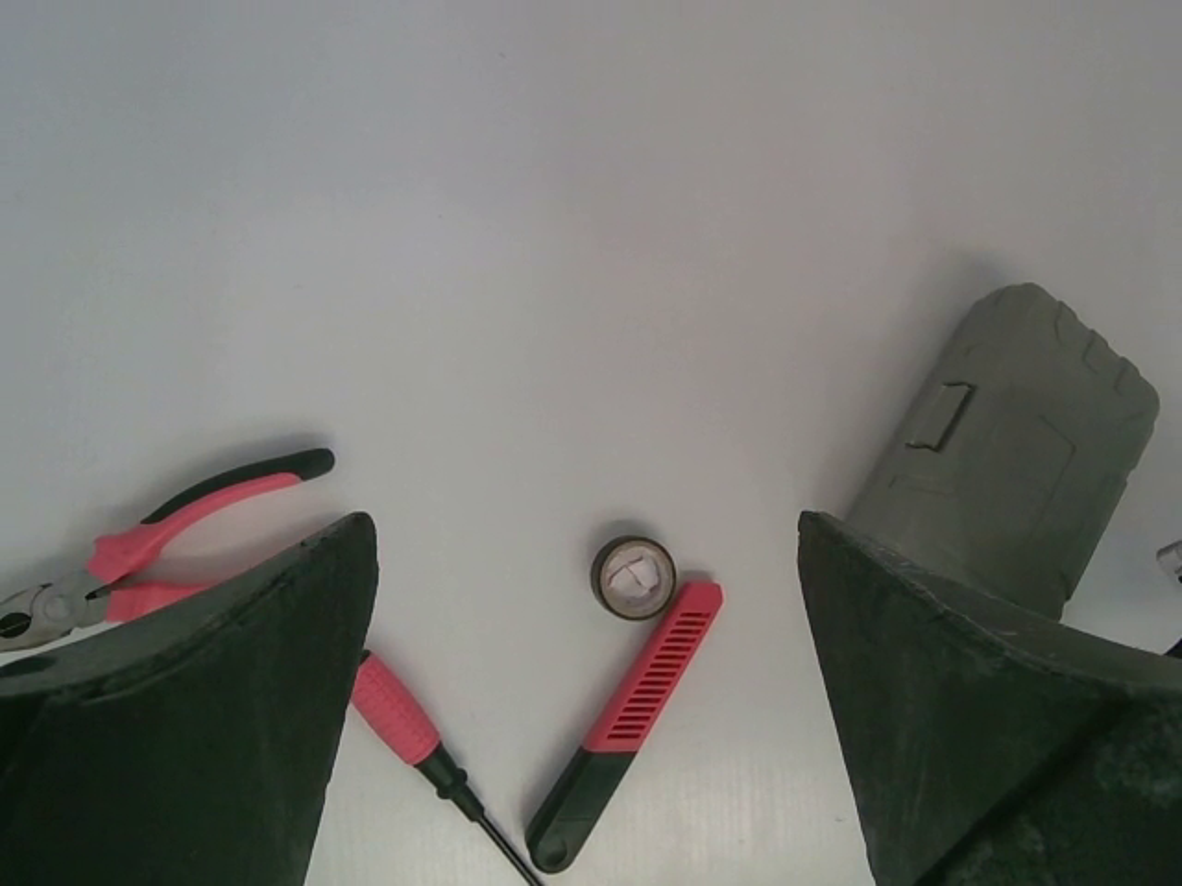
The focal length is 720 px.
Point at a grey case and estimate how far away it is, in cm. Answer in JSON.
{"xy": [994, 488], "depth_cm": 37.4}
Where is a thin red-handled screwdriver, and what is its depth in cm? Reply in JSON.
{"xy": [383, 700], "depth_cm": 32.1}
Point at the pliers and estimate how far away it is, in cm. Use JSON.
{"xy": [104, 591], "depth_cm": 30.5}
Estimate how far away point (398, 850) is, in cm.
33.6
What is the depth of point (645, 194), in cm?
39.2
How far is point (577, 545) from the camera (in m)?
0.37
